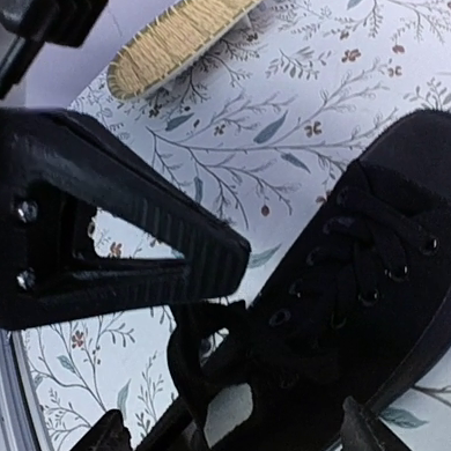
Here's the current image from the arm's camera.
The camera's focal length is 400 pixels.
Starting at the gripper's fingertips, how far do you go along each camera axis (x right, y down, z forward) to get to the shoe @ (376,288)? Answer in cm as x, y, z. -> (5.7, -2.7, 5.7)
